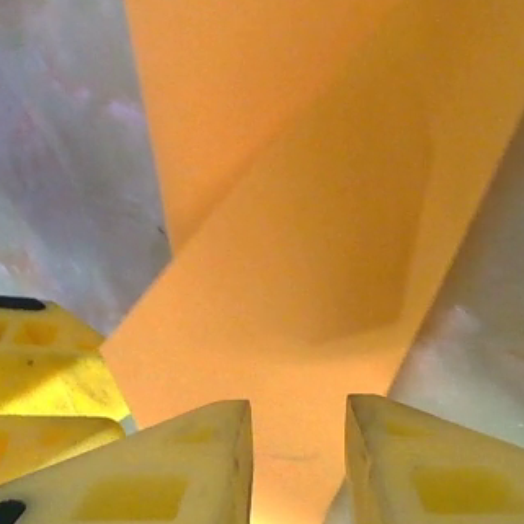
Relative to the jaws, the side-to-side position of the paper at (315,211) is 0.3 cm to the right.
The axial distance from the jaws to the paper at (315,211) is 2.6 cm.
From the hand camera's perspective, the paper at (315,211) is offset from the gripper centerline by 2.2 cm up.
